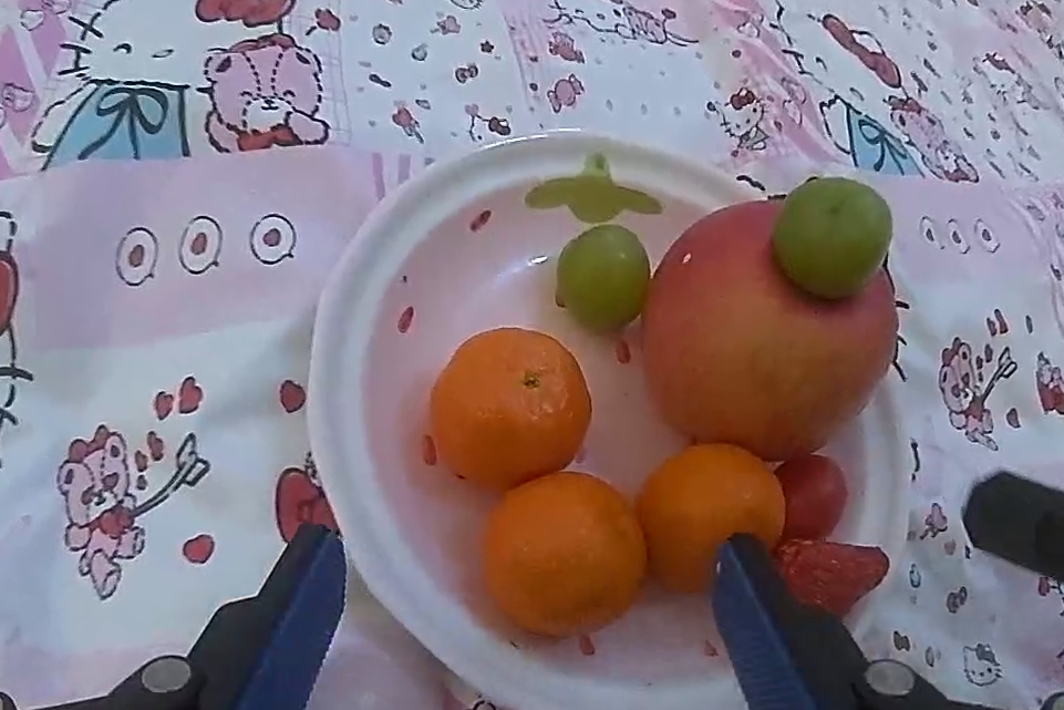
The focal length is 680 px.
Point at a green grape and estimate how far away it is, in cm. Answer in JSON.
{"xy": [605, 267], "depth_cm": 21.3}
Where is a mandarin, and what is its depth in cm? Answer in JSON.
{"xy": [512, 398], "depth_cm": 17.1}
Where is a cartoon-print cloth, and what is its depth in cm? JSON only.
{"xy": [57, 167], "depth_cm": 17.6}
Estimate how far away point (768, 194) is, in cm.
25.6
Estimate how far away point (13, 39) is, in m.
0.184
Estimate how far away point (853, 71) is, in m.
0.310
